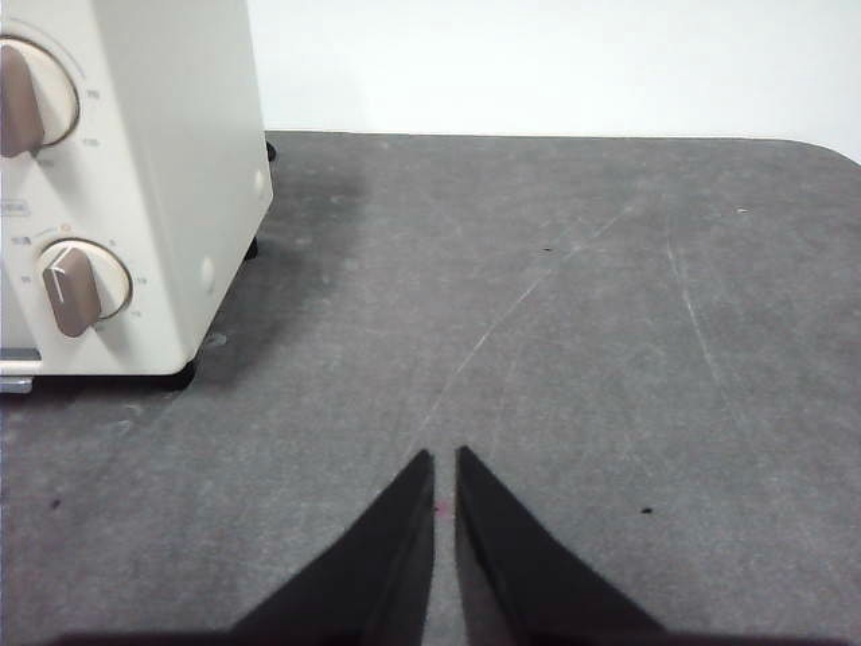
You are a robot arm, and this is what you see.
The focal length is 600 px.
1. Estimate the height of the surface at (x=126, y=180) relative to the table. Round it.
about 0.12 m
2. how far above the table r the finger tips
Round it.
about 0.12 m
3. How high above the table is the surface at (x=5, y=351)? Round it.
about 0.04 m
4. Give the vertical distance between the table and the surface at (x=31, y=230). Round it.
about 0.10 m
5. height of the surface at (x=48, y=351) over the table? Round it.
about 0.04 m
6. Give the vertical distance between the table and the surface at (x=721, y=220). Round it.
about 0.00 m
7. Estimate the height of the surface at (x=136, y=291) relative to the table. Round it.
about 0.07 m
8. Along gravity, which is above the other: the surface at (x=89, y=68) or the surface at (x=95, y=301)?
the surface at (x=89, y=68)
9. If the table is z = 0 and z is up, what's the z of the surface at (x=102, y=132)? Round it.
about 0.14 m
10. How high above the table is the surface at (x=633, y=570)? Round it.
about 0.00 m
